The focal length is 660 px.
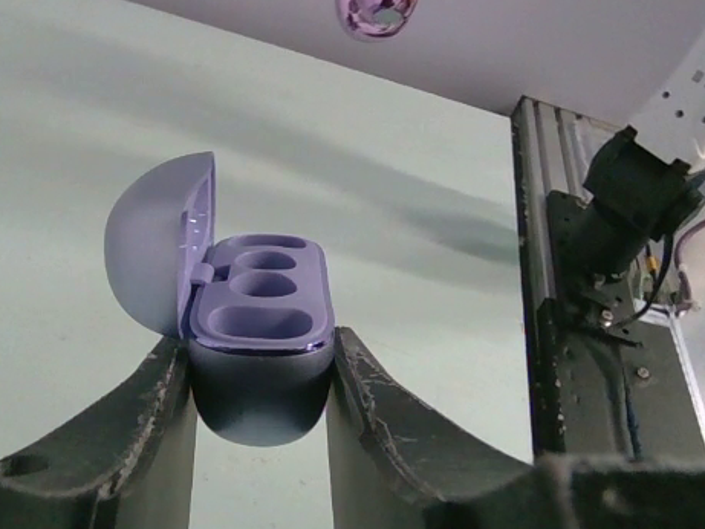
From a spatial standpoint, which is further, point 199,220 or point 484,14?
point 484,14

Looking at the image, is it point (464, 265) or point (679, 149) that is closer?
point (679, 149)

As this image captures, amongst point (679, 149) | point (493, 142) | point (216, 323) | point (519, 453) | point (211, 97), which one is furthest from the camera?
point (493, 142)

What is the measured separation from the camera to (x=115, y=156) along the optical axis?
0.589m

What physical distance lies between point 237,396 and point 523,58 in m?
0.845

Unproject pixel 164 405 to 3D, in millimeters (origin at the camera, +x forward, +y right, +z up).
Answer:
(92, -27, -20)

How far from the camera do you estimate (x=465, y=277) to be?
2.002 feet

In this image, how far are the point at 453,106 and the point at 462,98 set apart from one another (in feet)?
0.261

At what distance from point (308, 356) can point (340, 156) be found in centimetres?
59.0

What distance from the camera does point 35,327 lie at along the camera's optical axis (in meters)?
0.438

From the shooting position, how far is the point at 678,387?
580mm

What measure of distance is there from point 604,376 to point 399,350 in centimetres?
17.4

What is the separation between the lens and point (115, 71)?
0.686 m

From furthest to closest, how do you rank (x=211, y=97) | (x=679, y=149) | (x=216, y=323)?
(x=211, y=97)
(x=679, y=149)
(x=216, y=323)

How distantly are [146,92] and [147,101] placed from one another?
1.7cm

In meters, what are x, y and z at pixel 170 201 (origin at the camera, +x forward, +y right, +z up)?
(0.127, -0.036, 0.013)

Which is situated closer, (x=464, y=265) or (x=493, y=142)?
(x=464, y=265)

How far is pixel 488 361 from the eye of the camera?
547 mm

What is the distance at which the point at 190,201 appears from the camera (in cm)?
13.0

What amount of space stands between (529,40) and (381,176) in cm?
31.3

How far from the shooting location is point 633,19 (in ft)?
2.687

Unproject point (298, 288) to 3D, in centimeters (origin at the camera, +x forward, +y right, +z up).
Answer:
(12.8, -1.1, -0.5)

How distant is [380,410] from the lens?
0.304ft
